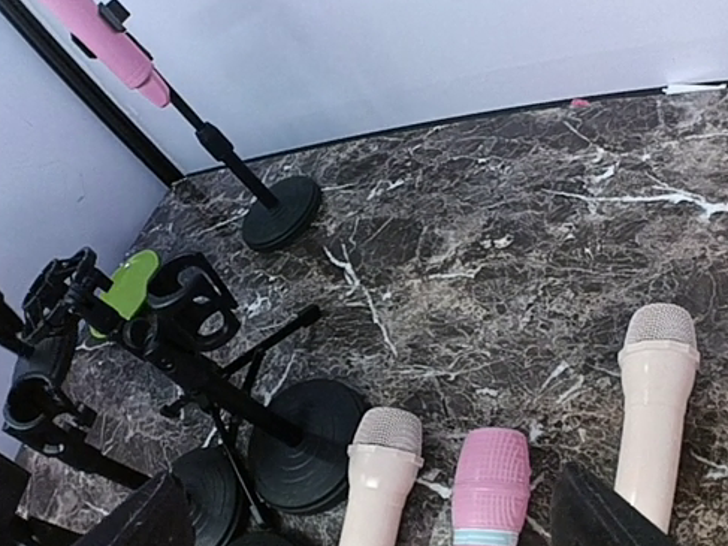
(1) How far is the point at x=103, y=527 from where the picture was taken? No need to be exact.
Solution: approximately 7 cm
(2) How far is the point at x=727, y=132 from where the picture was taken? No need to be exact.
Solution: approximately 34 cm
(3) How far is the point at x=269, y=123 from where the picture was taken? No need to be exact.
Solution: approximately 70 cm
(4) How far is the point at x=680, y=213 from where the picture was taken? No need to be exact.
Solution: approximately 33 cm
(5) How far is the point at x=172, y=244 from where the picture was taken? No need to be exact.
Solution: approximately 73 cm
(6) How far is the point at x=326, y=388 from where the picture was taken? No need to be exact.
Solution: approximately 40 cm
(7) What's the camera's distance to the point at x=661, y=513? No need to be exact.
Solution: approximately 21 cm
